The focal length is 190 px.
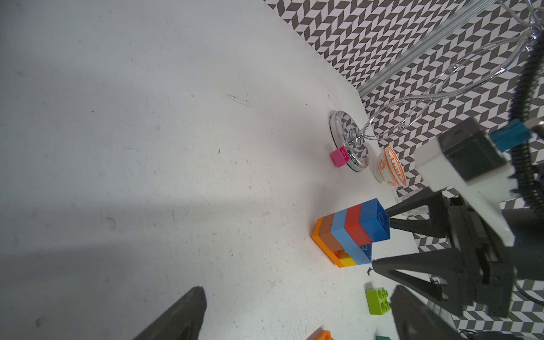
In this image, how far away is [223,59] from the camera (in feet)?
0.822

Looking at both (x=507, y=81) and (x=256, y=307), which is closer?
(x=256, y=307)

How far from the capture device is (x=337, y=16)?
0.497 m

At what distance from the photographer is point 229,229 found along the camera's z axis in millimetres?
176

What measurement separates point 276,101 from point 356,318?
1.067ft

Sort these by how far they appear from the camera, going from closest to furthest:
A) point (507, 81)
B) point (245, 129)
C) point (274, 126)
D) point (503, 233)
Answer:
point (503, 233), point (245, 129), point (274, 126), point (507, 81)

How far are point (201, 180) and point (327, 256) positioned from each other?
0.190m

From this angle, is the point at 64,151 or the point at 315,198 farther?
the point at 315,198

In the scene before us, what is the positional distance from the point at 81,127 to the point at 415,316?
0.211m

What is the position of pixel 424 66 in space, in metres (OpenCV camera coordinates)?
(0.481, -0.390, 0.675)

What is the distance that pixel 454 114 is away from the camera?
24.59 inches

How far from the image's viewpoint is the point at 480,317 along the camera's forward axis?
1.866 ft

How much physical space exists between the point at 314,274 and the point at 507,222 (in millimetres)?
187

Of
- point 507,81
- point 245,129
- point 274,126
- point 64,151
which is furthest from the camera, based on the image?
point 507,81

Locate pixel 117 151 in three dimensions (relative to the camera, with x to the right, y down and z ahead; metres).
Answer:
(-0.122, -0.021, 0.135)

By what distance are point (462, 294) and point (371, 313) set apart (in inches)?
6.41

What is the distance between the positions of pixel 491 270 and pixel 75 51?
0.345 meters

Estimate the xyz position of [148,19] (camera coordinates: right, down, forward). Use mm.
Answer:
(-140, -151, 188)

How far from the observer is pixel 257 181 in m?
0.221

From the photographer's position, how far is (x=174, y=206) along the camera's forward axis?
0.489 ft

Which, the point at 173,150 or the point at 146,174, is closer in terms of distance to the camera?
the point at 146,174

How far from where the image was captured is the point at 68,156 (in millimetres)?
116

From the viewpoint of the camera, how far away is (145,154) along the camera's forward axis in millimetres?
146
